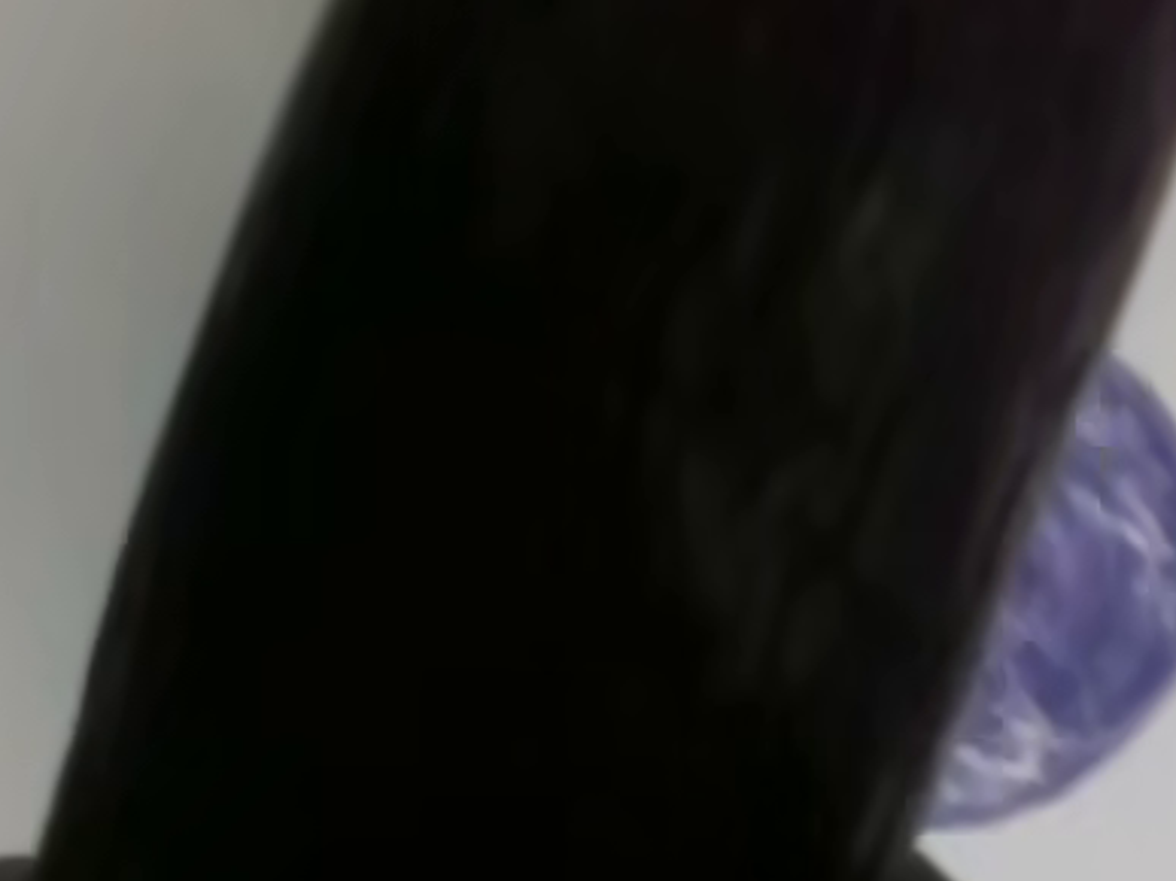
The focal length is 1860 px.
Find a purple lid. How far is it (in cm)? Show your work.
Location: (1098, 581)
Opposite edges: (1031, 805), (1175, 421)
Span in pixels = √((1175 − 1031)² + (805 − 421)²) = 410 px
Physical span ≈ 4.8 cm
Depth = focal length × physical span ÷ span in pixels = 1860 × 4.8 ÷ 410 = 21.8 cm
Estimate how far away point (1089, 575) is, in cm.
21.6
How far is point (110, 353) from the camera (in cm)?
31.3
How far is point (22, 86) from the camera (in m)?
0.302
